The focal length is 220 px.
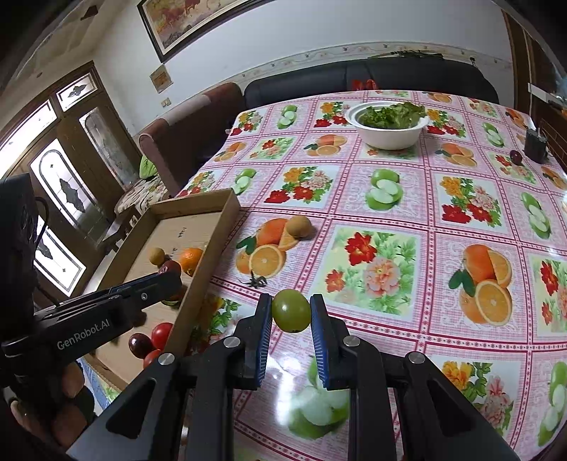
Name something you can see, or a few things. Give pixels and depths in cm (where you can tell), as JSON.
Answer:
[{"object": "small green fruit", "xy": [291, 310], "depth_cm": 10.6}, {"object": "tray", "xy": [201, 279], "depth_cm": 22.3}, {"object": "tan round fruit", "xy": [298, 226], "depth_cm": 23.8}, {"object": "small dark red fruit", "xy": [515, 156]}, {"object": "black box", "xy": [535, 145]}]

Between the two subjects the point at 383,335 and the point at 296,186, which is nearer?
the point at 383,335

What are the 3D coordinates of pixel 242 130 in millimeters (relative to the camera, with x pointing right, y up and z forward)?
(-125, 304, 520)

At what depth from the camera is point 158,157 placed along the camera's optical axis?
43.80 inches

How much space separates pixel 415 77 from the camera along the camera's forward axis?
86.3 centimetres

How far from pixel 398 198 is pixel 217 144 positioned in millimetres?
1435

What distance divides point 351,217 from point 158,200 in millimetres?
1689

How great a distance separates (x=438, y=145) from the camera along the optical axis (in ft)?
0.96

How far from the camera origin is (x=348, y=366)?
65 mm

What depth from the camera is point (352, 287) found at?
0.630ft

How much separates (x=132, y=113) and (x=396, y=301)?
3509 mm

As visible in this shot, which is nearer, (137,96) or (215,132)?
(215,132)

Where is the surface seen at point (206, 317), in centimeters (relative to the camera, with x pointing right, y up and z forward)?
(-8.9, -7.8, 21.4)

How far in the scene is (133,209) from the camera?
4.945 ft

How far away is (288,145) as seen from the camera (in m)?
0.42

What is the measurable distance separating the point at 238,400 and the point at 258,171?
0.36m

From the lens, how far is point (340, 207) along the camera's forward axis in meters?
0.27

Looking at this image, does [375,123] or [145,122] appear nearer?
[375,123]
